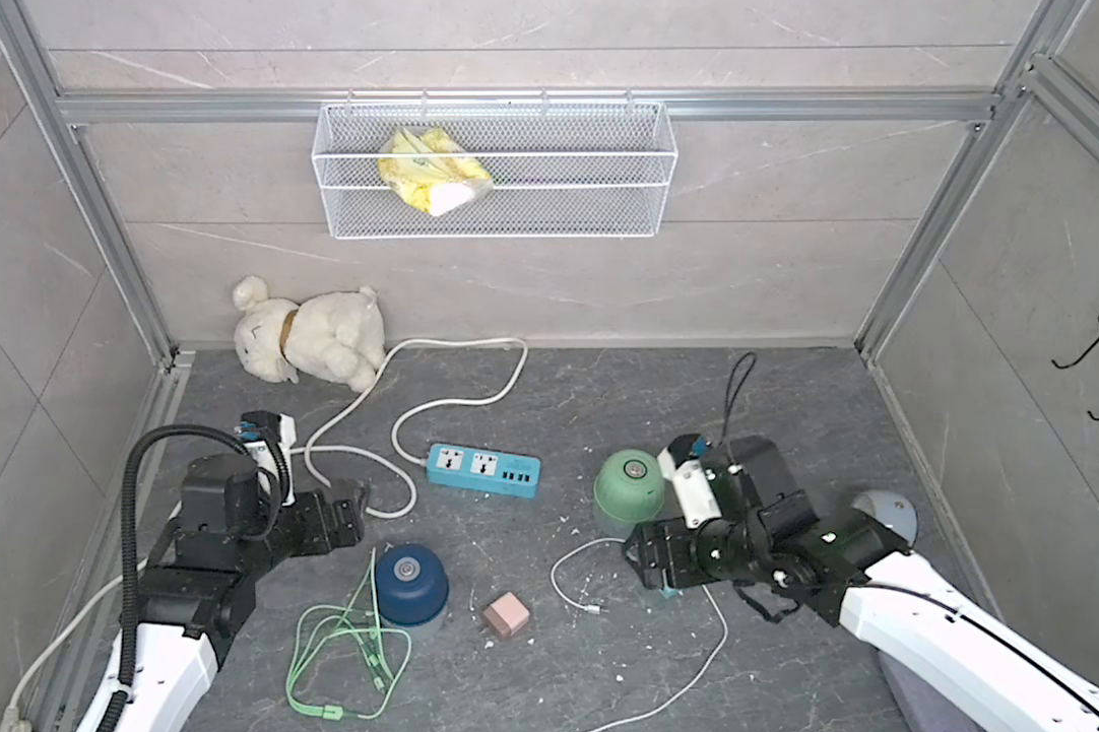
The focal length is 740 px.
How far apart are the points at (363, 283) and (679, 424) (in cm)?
54.2
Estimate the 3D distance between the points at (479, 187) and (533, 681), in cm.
59.0
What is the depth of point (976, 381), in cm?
103.1
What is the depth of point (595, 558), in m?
0.985
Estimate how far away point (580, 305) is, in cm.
122.3
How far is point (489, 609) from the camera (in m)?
0.914
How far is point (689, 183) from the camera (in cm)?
103.5
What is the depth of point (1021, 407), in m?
0.945
